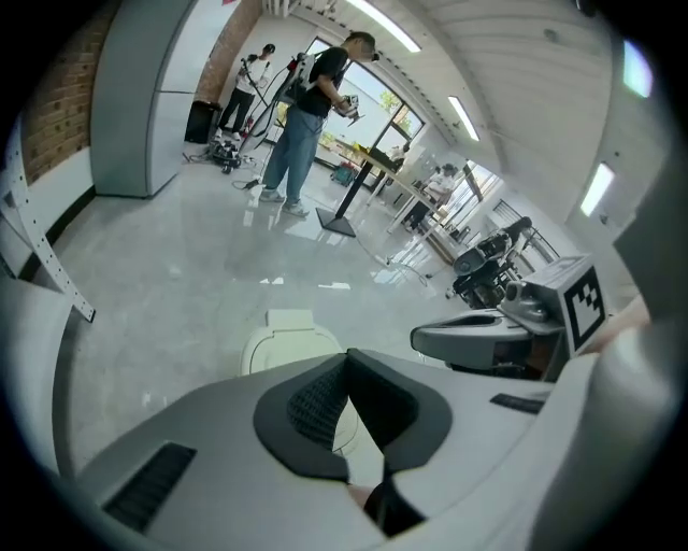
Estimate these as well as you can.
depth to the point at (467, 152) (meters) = 3.3
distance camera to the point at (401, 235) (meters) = 2.7
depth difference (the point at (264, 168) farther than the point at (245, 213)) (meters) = 0.7
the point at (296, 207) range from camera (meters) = 1.4
